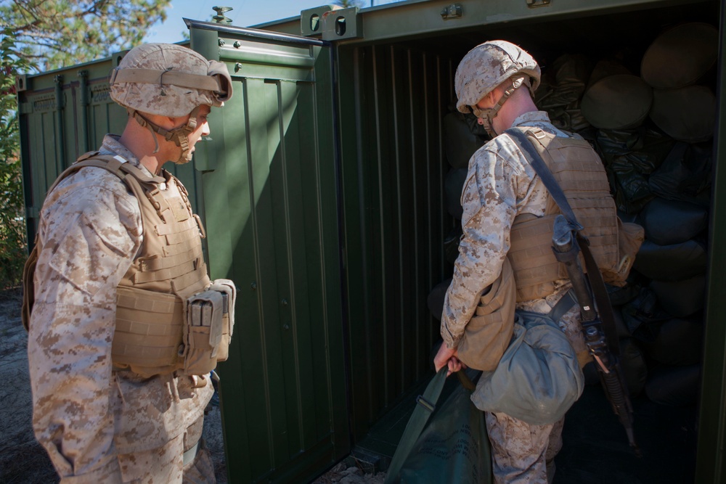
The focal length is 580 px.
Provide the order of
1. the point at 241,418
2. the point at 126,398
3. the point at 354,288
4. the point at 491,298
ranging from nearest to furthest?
the point at 126,398
the point at 491,298
the point at 241,418
the point at 354,288

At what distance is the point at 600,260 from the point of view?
90.0 inches

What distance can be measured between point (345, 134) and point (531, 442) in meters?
1.79

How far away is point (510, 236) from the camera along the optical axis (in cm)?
219

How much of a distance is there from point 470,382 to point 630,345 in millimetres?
1806

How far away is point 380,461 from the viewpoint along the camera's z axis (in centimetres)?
322

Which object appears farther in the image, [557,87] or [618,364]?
[557,87]

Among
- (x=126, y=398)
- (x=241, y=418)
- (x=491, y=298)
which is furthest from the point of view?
(x=241, y=418)

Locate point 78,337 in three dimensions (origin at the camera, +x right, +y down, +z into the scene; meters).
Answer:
(-0.73, 0.24, 1.47)

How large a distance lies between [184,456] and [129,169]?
101 cm

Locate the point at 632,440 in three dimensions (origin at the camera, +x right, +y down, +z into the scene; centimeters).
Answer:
(103, 76, 220)

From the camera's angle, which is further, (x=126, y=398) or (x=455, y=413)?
(x=455, y=413)

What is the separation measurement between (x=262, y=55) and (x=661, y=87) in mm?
2453

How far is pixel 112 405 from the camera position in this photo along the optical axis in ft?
5.56

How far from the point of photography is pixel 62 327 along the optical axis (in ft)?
4.76

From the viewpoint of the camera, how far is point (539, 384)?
6.70 ft

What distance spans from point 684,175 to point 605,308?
182cm

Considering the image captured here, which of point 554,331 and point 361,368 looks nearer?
point 554,331

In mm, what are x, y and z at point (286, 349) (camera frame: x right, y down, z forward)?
(-383, 537, 2883)

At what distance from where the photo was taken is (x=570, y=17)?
97.5 inches

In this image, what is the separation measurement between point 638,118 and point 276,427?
2.88m

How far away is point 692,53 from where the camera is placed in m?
3.35

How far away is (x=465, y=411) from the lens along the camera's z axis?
7.79 ft
